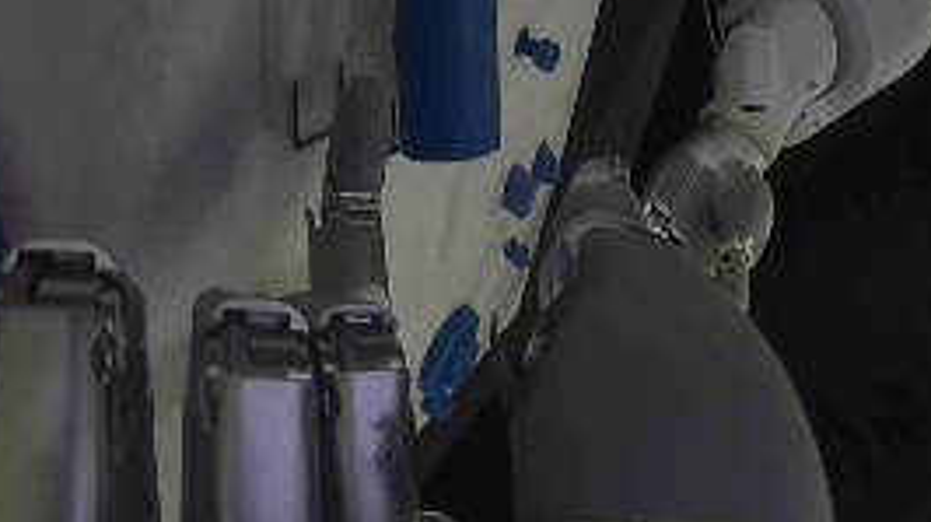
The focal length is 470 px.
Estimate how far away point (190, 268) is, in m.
0.137
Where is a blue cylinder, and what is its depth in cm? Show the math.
Location: (449, 5)
Edges: (397, 33), (495, 33)
Size in pixels = 495 - 397 = 98 px
True size ≈ 2.9 cm
Depth = focal length * true size / size in pixels = 470 * 2.9 / 98 = 13.9 cm
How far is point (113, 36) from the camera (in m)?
0.091
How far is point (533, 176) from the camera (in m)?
0.284
